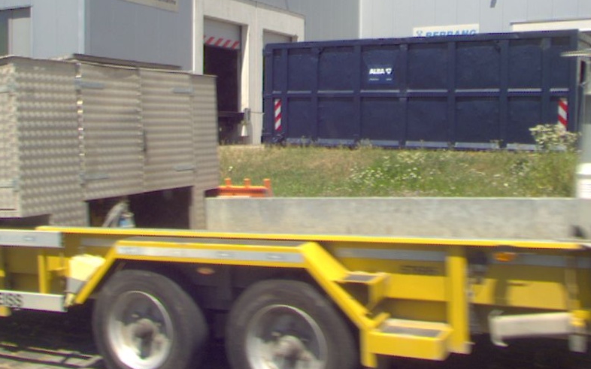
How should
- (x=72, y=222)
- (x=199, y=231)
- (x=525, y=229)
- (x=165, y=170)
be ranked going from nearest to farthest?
(x=72, y=222) < (x=525, y=229) < (x=165, y=170) < (x=199, y=231)

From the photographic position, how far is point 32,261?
5.03 m

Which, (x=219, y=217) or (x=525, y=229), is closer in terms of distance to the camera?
(x=525, y=229)

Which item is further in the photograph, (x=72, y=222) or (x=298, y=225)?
(x=298, y=225)

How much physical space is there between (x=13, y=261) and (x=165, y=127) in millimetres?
1735

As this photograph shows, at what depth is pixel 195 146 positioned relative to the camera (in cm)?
671

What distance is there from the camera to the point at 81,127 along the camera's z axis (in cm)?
526

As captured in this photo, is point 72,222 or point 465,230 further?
point 465,230

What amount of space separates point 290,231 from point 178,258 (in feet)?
7.78

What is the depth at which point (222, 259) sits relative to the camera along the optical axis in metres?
4.11

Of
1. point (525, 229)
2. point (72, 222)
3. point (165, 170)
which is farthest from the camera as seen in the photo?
point (165, 170)

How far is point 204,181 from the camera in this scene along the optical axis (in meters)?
6.82

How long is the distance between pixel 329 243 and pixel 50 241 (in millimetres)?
2354

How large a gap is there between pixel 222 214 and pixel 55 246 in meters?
2.30

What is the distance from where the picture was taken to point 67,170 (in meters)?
5.16

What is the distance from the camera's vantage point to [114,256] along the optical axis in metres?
4.46

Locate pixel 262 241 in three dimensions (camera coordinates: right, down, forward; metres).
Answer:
(-0.29, 0.47, 6.39)

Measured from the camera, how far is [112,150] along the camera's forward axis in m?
5.64

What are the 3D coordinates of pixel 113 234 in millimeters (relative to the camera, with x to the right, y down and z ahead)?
(-1441, 373, 5787)

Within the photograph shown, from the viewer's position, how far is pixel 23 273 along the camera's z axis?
5.12m

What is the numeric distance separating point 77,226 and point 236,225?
1.86 m

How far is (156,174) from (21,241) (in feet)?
5.17

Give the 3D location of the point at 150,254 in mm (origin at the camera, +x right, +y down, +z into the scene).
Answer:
(-853, 391, 4316)
